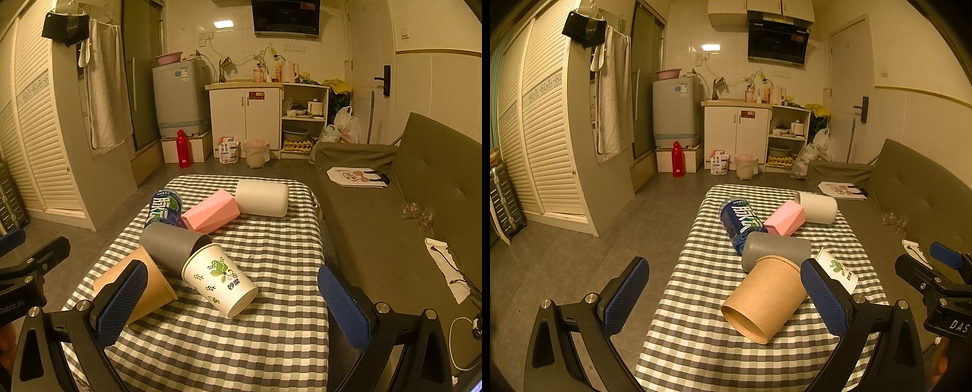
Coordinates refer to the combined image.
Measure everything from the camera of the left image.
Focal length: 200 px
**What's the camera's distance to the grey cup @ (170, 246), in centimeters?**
About 26.5 cm.

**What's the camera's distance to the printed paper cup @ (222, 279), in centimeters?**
About 22.3 cm.

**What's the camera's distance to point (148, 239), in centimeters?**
About 28.2 cm.

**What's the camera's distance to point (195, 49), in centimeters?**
About 194.2 cm.

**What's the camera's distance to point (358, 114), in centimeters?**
About 169.1 cm.

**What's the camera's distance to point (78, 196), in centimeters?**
About 100.9 cm.

